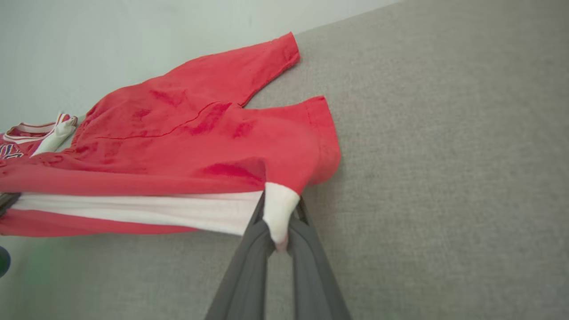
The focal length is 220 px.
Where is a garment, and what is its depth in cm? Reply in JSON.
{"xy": [170, 139], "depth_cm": 22.0}
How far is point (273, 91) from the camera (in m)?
0.235
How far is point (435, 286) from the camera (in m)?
0.109
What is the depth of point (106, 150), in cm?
22.0
